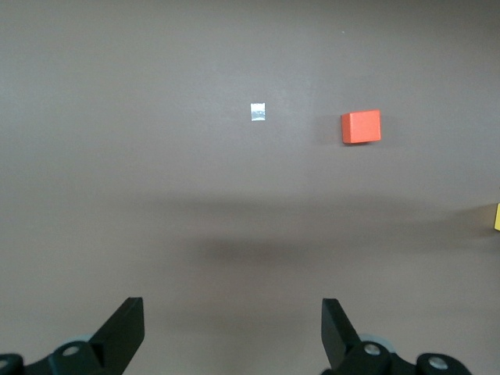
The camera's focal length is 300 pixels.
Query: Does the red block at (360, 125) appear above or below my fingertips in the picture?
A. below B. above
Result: B
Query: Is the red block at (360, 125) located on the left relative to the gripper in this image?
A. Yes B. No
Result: B
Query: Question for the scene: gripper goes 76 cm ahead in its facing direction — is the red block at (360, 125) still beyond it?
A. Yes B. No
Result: B
